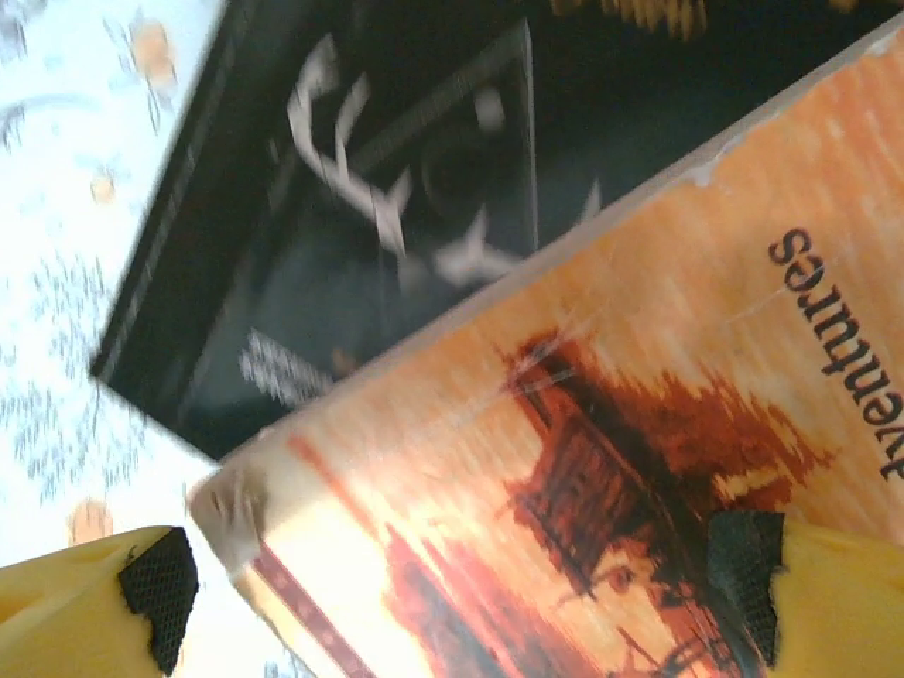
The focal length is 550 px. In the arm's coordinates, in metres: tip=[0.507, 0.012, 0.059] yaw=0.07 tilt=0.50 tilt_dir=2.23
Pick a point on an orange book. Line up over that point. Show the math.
Orange book: pixel (595, 425)
Spot straight below the gripper: (472, 535)
Gap right in the image ≈ 0.021 m
Gap up in the image ≈ 0.021 m
Image right, in the arm's axes = (cos(yaw), sin(yaw)) = (cos(0.07), sin(0.07)) = (0.998, 0.070)
Image up, in the arm's axes = (-sin(yaw), cos(yaw)) = (-0.070, 0.998)
Move = gap right × image right + gap up × image up = 0.021 × (0.998, 0.070) + 0.021 × (-0.070, 0.998) = (0.019, 0.022) m
Target = tip + move = (0.507, 0.012) + (0.019, 0.022) = (0.526, 0.034) m
Length of the move = √(0.019² + 0.022²) = 0.029 m
Lined up to begin with (within 0.02 m)? 0.029 ≥ 0.02, so no
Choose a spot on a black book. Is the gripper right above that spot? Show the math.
Black book: pixel (352, 212)
Spot straight below the gripper: (472, 535)
Gap right in the image ≈ -0.033 m
Gap up in the image ≈ 0.064 m
Image right, in the arm's axes = (cos(yaw), sin(yaw)) = (cos(0.07), sin(0.07)) = (0.998, 0.070)
Image up, in the arm's axes = (-sin(yaw), cos(yaw)) = (-0.070, 0.998)
Move = gap right × image right + gap up × image up = -0.033 × (0.998, 0.070) + 0.064 × (-0.070, 0.998) = (-0.037, 0.062) m
Target = tip + move = (0.507, 0.012) + (-0.037, 0.062) = (0.470, 0.074) m
Length of the move = √((-0.037)² + 0.062²) = 0.072 m
Lined up (within 0.02 m)? 0.072 ≥ 0.02, so no
